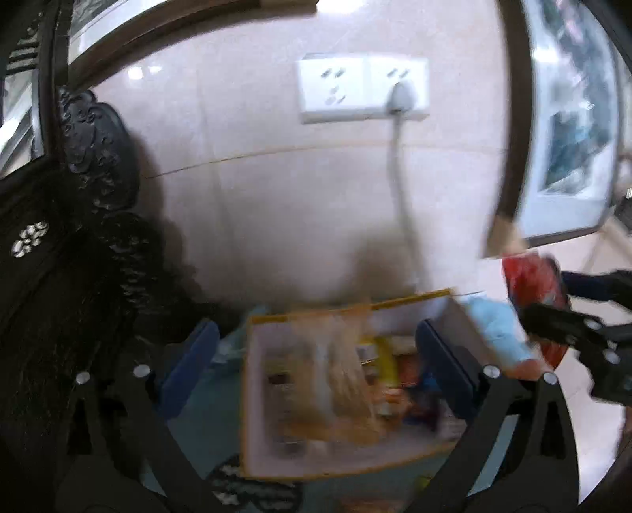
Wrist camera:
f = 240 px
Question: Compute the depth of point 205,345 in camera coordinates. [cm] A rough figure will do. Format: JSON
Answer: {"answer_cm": 9}

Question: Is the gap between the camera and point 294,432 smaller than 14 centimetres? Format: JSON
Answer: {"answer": false}

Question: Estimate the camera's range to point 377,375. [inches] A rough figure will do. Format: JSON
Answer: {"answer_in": 12}

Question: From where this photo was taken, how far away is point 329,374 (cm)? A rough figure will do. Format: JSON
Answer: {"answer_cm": 29}

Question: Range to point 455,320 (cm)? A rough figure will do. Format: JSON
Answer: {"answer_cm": 33}

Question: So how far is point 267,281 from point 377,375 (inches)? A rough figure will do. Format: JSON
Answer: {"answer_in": 10}

